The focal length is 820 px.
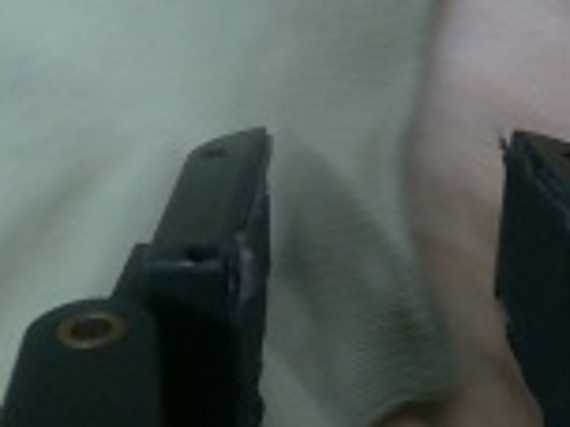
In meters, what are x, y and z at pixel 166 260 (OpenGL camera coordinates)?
(-0.010, -0.004, -0.073)

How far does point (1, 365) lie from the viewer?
0.117 meters

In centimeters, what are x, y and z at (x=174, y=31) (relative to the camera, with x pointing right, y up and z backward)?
(-1.7, 2.8, -12.3)

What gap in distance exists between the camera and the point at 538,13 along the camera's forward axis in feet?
0.387

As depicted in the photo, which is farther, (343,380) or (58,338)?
(343,380)

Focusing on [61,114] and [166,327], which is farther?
[61,114]

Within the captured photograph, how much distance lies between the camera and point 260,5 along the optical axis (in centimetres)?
12.3

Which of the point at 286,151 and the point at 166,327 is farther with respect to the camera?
the point at 286,151

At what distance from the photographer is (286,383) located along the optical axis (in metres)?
0.112

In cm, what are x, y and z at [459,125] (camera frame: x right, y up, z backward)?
(2.5, 1.3, -11.7)

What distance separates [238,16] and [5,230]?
47 millimetres

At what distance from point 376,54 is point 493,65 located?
0.056 ft

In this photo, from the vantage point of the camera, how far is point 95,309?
0.074 meters

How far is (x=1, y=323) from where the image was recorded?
0.387ft

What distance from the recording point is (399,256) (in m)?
0.113

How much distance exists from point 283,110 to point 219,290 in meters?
0.052

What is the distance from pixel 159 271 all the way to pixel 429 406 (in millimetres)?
53

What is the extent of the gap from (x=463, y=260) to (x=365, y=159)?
0.065ft

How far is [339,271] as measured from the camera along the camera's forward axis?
0.371 feet

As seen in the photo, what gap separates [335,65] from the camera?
12.0cm
